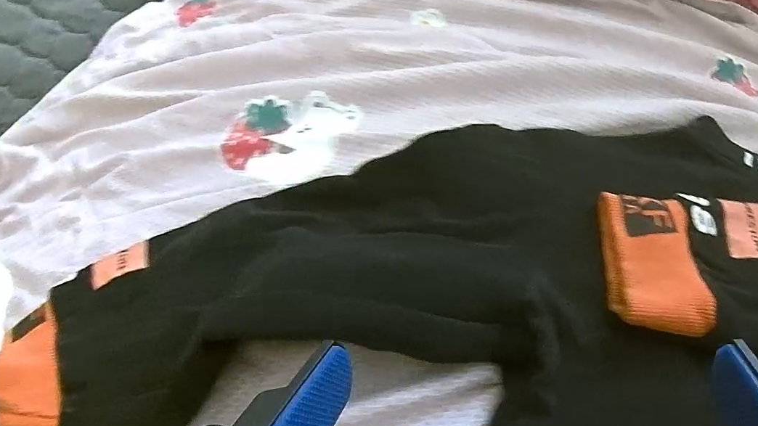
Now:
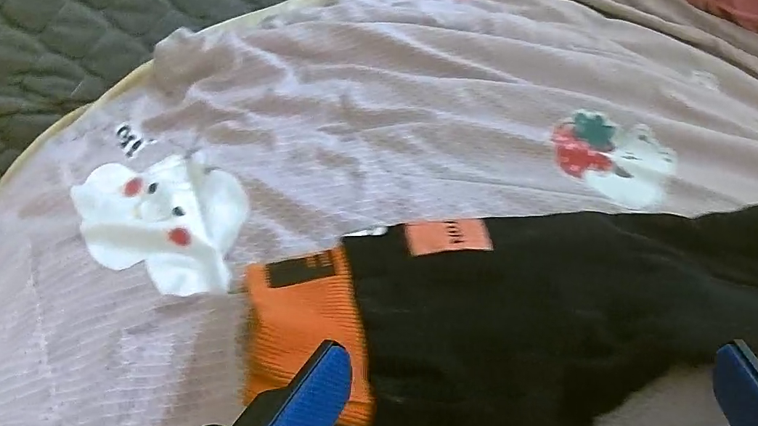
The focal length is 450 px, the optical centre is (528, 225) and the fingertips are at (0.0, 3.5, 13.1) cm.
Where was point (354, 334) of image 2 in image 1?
[52, 364]
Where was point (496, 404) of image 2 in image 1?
[132, 402]
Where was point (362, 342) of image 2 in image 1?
[56, 369]
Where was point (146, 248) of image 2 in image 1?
out of view
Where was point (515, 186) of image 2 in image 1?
[185, 198]
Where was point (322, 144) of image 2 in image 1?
[58, 213]
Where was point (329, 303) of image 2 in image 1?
[40, 345]
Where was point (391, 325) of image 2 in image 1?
[75, 351]
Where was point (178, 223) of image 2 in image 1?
out of view
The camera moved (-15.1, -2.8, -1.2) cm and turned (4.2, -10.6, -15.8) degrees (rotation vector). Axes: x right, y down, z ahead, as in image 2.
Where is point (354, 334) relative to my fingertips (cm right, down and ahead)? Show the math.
Match in image 1: (52, 364)
Lens distortion: too large to triangulate
Depth by eye ~ 16.5 cm
Right of the camera ~ -6.9 cm
Down from the camera ~ 4.3 cm
Offset = (right, down, depth) - fingertips = (-6.9, 4.3, 16.5) - (0.0, 3.5, 13.1) = (-6.9, 0.8, 3.4) cm
Between the fingers? no
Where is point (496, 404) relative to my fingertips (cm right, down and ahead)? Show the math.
Match in image 1: (132, 402)
Lens distortion: too large to triangulate
Depth by eye ~ 15.9 cm
Right of the camera ~ -1.2 cm
Down from the camera ~ 6.7 cm
Offset = (right, down, depth) - fingertips = (-1.2, 6.7, 15.9) - (0.0, 3.5, 13.1) = (-1.2, 3.2, 2.8) cm
Between the fingers? no
